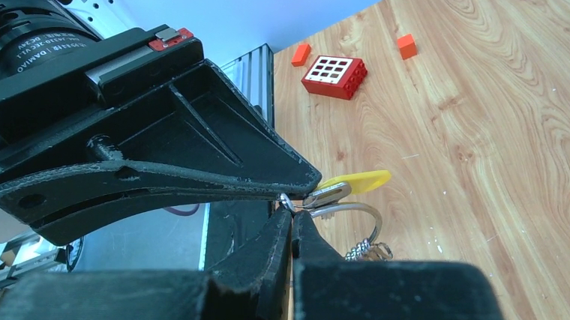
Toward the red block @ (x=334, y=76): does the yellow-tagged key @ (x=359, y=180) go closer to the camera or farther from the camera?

farther

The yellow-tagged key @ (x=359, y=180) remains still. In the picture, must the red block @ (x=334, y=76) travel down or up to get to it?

down

